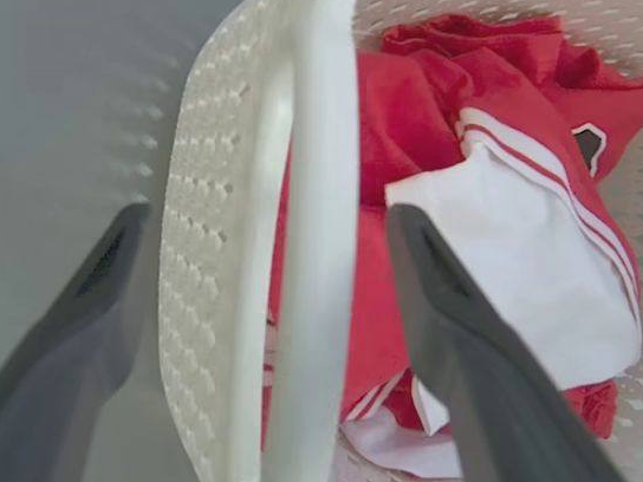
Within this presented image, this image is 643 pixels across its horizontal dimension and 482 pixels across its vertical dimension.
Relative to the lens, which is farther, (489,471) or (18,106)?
(18,106)

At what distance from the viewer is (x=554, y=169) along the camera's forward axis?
22.0 centimetres

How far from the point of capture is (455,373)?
0.271ft

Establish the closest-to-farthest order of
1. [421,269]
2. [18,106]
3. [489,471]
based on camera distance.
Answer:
[489,471] < [421,269] < [18,106]

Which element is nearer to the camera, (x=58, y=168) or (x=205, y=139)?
(x=205, y=139)

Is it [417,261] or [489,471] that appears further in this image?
[417,261]

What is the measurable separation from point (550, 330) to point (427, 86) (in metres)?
0.10

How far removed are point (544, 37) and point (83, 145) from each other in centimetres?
18.9

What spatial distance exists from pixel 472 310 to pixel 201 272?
8.3cm

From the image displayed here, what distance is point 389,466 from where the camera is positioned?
240 millimetres

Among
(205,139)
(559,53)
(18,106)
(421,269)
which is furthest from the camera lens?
(559,53)

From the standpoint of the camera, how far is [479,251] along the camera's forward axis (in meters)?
0.20

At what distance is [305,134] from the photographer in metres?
0.09

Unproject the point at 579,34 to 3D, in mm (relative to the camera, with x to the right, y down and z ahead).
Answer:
(108, -87, 249)

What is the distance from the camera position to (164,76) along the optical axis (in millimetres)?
230

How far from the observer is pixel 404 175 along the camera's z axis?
20.3cm

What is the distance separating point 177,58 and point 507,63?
0.13m

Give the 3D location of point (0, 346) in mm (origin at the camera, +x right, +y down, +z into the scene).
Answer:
(-122, 41, 210)

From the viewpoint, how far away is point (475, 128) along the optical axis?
20.5cm

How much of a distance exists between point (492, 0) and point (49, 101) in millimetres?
175

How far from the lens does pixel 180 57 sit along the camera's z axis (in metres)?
0.23

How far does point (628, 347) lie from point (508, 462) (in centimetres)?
21.2

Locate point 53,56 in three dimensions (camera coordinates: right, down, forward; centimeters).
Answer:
(-10.1, -7.0, 20.3)
